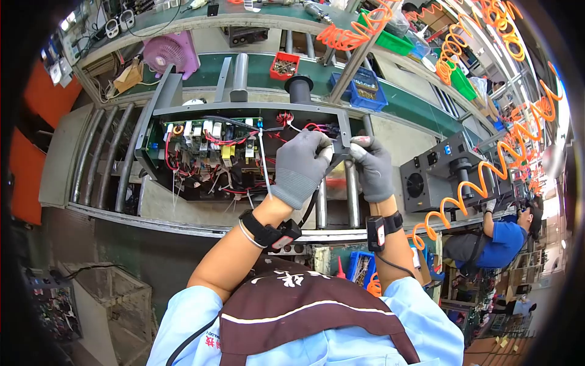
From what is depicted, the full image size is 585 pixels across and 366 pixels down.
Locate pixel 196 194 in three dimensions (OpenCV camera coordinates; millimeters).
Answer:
(-333, 21, 586)

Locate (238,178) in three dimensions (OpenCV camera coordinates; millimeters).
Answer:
(-165, -30, 543)

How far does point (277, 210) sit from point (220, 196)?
409 mm

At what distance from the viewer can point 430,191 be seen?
0.666m

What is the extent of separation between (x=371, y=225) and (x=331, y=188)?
1.876 ft

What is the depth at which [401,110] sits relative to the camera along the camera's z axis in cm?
99.3

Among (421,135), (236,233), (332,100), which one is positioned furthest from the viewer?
(421,135)

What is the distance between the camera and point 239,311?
0.183 m

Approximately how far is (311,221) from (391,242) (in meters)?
0.380

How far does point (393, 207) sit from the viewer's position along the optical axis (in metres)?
0.331

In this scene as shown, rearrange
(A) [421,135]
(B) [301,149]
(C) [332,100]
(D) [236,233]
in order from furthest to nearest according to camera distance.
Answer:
(A) [421,135]
(C) [332,100]
(D) [236,233]
(B) [301,149]

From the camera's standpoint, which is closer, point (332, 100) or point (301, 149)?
point (301, 149)

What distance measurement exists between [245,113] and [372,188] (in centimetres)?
26.3

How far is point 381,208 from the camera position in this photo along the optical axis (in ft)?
1.101

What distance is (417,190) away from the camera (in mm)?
720

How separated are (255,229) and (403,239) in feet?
0.973

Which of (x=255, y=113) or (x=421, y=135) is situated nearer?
(x=255, y=113)

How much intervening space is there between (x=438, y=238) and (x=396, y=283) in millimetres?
788

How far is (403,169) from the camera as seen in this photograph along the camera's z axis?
32.09 inches

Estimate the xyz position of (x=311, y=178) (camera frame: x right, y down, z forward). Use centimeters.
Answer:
(2.5, -1.4, 26.6)

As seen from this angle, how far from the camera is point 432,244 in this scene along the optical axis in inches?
30.85

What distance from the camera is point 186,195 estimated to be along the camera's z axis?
1.906 feet
